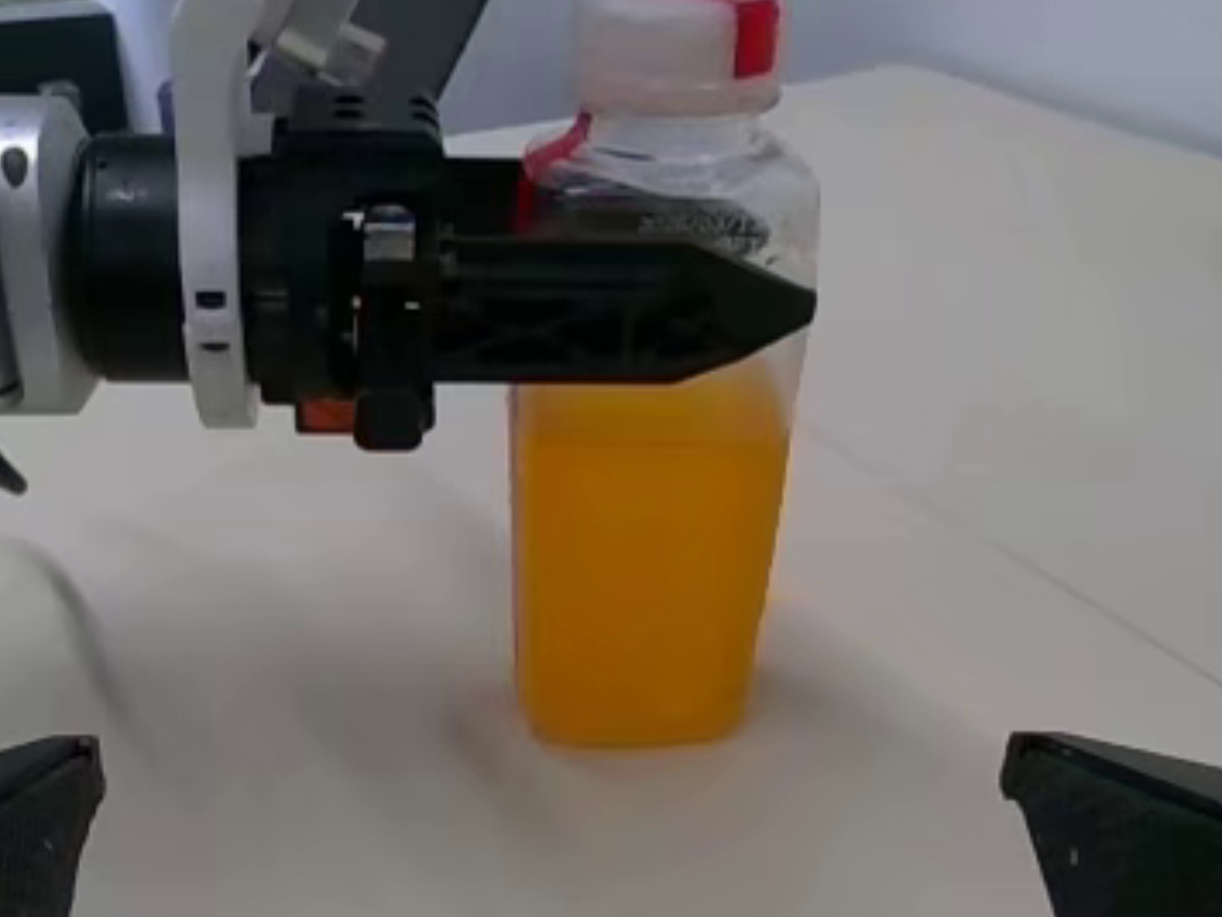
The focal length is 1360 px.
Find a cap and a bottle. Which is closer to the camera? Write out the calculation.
Cap: at (667, 46), depth: about 24.0 cm
Bottle: at (647, 485), depth: about 28.4 cm
Comparison: 24.0 < 28.4
Closer: cap
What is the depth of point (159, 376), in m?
0.27
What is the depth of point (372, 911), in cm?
29.1
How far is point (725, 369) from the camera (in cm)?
26.7
